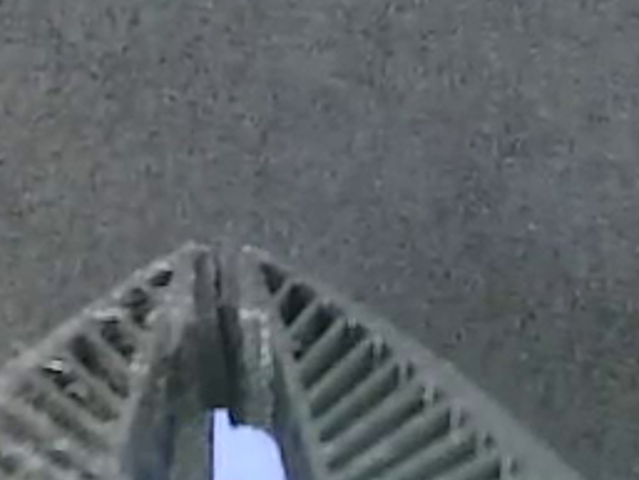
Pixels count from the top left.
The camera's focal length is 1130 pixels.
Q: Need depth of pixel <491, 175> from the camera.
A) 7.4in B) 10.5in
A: A
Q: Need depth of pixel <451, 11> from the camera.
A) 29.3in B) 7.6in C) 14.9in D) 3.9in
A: B
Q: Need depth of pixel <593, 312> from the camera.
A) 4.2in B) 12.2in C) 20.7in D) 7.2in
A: D
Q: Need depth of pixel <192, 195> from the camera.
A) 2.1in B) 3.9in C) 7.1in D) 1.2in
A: C
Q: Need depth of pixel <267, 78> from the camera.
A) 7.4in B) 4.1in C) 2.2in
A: A
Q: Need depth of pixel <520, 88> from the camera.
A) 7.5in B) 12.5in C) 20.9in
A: A
